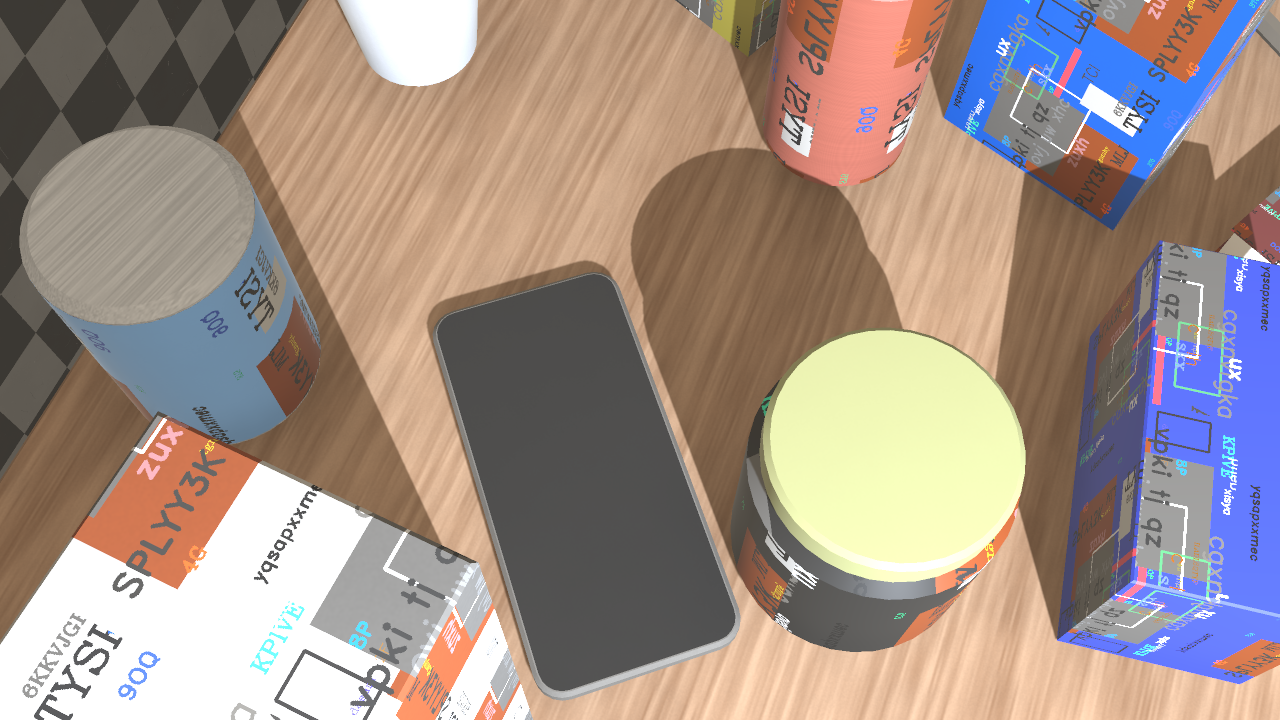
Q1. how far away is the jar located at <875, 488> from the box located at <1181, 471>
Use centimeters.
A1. 10.4 cm

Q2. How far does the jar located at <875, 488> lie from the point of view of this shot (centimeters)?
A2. 39.4 cm

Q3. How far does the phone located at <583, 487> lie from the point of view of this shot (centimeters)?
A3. 48.6 cm

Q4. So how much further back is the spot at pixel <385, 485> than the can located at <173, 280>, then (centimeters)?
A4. 8.8 cm

